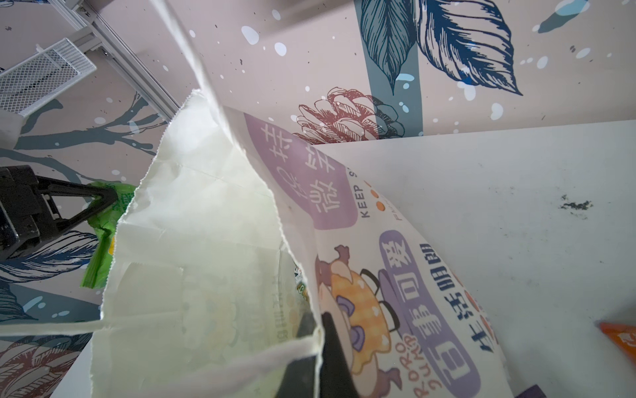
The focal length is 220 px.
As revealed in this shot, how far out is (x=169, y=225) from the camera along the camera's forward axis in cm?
19.3

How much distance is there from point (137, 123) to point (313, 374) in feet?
2.397

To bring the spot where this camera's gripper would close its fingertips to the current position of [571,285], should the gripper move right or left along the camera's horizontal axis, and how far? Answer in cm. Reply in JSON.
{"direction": "right", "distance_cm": 27.1}

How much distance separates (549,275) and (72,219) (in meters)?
0.539

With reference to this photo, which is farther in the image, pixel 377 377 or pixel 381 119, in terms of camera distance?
pixel 381 119

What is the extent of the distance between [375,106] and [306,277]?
1.394 feet

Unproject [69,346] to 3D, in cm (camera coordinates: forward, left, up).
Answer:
(48.6, 54.3, -30.9)

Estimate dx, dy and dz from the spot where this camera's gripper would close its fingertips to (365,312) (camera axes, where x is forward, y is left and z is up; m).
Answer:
(0.010, -0.024, -0.001)

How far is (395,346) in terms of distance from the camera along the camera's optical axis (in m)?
0.103

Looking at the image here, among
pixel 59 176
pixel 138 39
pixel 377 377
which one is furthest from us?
pixel 138 39

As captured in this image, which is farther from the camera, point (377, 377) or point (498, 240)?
point (498, 240)

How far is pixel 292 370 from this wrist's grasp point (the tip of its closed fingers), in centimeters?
3.1

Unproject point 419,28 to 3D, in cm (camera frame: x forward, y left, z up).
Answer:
(32.9, -15.1, 23.1)

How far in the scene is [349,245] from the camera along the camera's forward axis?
123mm

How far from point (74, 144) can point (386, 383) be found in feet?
2.311

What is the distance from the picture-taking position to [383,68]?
0.388 metres

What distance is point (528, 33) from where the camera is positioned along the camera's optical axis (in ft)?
0.965

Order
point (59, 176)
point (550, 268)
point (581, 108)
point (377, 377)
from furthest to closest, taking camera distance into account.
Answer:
point (59, 176)
point (581, 108)
point (550, 268)
point (377, 377)

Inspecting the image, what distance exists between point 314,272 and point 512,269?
0.958 ft

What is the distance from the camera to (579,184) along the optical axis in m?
0.285

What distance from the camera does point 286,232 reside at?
0.090m

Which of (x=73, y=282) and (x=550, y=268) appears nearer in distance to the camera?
(x=550, y=268)

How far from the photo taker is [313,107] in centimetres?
49.4

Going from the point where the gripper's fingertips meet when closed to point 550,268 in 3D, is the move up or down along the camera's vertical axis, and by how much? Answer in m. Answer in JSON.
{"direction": "down", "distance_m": 0.026}

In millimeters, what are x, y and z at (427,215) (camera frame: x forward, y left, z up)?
(339, -167, -28)

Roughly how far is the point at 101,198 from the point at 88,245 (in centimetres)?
35.0

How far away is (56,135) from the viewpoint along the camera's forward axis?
1.514ft
